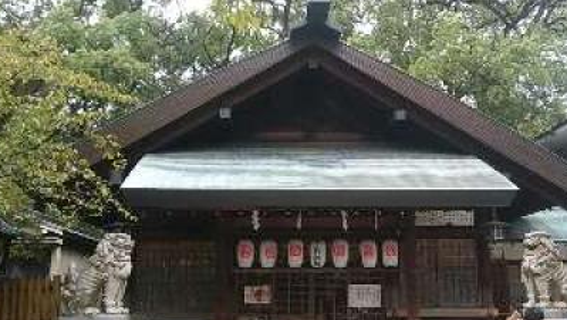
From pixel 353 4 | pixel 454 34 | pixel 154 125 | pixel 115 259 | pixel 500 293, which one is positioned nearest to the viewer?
pixel 115 259

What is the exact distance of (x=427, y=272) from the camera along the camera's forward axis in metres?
14.2

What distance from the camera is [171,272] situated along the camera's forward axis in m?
13.9

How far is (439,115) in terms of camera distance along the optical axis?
13665mm

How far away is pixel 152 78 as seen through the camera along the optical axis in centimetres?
2573

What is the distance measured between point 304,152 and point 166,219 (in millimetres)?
2976

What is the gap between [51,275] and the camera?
1903 cm

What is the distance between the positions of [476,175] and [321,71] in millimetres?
3849

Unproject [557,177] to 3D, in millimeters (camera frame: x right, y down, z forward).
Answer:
(5179, 322, 13363)

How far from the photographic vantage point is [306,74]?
1466 cm

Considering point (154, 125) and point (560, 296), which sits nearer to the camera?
point (560, 296)

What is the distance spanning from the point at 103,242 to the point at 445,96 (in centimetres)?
700

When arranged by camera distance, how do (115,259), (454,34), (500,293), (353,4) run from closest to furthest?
(115,259) → (500,293) → (454,34) → (353,4)

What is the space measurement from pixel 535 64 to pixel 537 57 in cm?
35

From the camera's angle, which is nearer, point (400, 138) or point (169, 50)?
point (400, 138)

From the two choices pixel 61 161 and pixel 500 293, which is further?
pixel 500 293

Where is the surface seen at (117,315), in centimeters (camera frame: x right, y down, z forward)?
(-239, 223, 1055)

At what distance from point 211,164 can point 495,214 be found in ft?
20.6

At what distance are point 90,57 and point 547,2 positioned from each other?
632 inches

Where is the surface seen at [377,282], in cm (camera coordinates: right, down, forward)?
(183, 239, 1401)

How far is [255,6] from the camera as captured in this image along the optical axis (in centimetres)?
677

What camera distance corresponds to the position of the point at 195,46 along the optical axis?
27035mm

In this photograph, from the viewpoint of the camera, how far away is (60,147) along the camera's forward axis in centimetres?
1176
